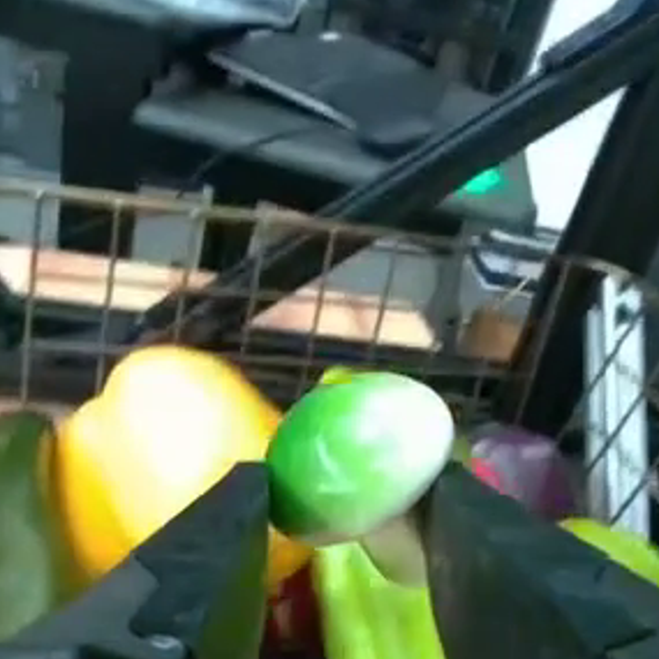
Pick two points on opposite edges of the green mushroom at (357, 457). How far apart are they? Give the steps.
Real span ≈ 2.6 cm
Opposite edges: (339, 542), (377, 373)
Span in the image = √((377 − 339)² + (542 − 373)²) = 173 px
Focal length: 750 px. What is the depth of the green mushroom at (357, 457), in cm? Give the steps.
Distance = focal length × real span ÷ span in the image = 750 × 2.6 ÷ 173 = 11.3 cm
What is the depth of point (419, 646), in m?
0.19
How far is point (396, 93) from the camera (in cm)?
84.0
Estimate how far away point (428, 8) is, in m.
3.12
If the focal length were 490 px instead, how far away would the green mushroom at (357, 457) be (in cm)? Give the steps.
Distance = focal length × real span ÷ span in the image = 490 × 2.6 ÷ 173 = 7.4 cm
